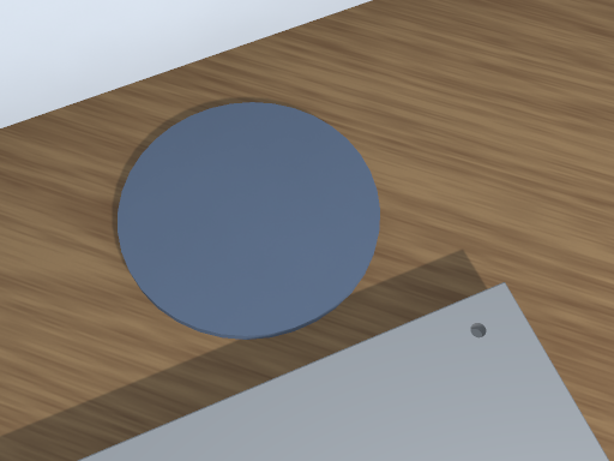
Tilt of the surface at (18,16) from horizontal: 90 deg
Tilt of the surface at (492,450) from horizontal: 0 deg
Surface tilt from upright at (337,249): 90 deg
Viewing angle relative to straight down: 26 deg
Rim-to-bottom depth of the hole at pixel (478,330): 6 mm
